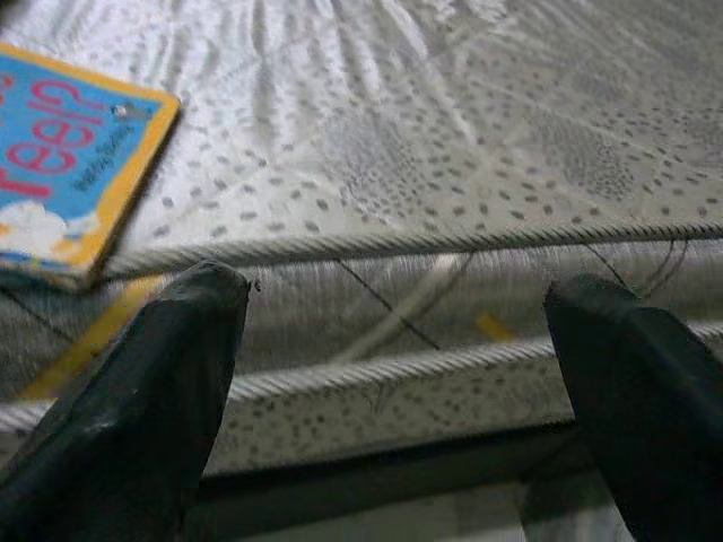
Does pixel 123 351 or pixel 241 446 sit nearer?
pixel 123 351

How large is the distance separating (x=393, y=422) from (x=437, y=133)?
201 millimetres

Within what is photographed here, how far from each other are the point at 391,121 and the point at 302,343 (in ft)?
0.567

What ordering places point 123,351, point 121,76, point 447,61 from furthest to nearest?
point 447,61 > point 121,76 > point 123,351

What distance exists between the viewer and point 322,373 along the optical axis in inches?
9.76

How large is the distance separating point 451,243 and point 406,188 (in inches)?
1.90

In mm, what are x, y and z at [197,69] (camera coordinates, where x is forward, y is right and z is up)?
(336, -121, 146)

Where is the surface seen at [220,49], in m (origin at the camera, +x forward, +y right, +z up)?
(0.362, -0.112, 0.174)

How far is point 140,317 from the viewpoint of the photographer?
70mm

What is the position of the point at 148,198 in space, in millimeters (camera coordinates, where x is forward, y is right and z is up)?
(238, -111, 36)

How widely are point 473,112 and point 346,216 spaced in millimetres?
161

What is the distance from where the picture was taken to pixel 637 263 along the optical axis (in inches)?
10.60

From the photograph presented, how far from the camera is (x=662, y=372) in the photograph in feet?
0.212

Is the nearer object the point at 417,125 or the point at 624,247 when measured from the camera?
the point at 624,247

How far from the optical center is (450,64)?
0.396 metres

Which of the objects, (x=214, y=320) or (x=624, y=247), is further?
(x=624, y=247)

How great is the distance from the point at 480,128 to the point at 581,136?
0.080m

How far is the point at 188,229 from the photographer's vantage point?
227 mm

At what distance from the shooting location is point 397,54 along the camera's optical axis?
1.301 ft

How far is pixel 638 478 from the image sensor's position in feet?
0.233

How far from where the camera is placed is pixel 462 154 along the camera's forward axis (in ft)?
0.998

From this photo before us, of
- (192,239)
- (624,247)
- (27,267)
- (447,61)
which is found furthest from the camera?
(447,61)

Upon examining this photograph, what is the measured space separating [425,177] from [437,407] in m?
0.153
